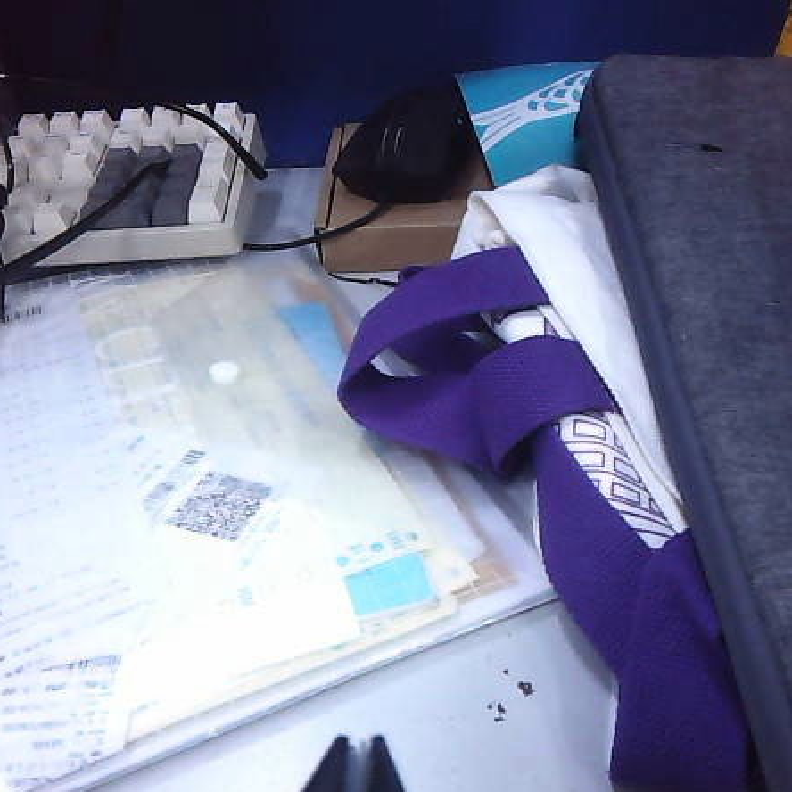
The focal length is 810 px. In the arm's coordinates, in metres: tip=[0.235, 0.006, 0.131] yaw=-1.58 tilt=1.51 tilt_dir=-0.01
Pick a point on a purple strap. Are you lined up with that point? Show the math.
Purple strap: pixel (566, 482)
Going straight down, the gripper lands: below the picture
Offset right in the picture ≈ 0.044 m
Offset up in the picture ≈ 0.137 m
Picture right, in the arm's axes = (cos(yaw), sin(yaw)) = (cos(-1.58), sin(-1.58)) = (-0.009, -1.000)
Picture up, in the arm's axes = (-sin(yaw), cos(yaw)) = (1.000, -0.009)
Move = offset right * picture right + offset up * picture up = 0.044 * (-0.009, -1.000) + 0.137 * (1.000, -0.009) = (0.137, -0.045) m
New position = tip + move = (0.235, 0.006) + (0.137, -0.045) = (0.372, -0.039) m
Distance to move = sqrt(0.137^2 + (-0.045)^2) = 0.144 m
Lined up (within 0.02 m)? 0.144 >= 0.02, so no
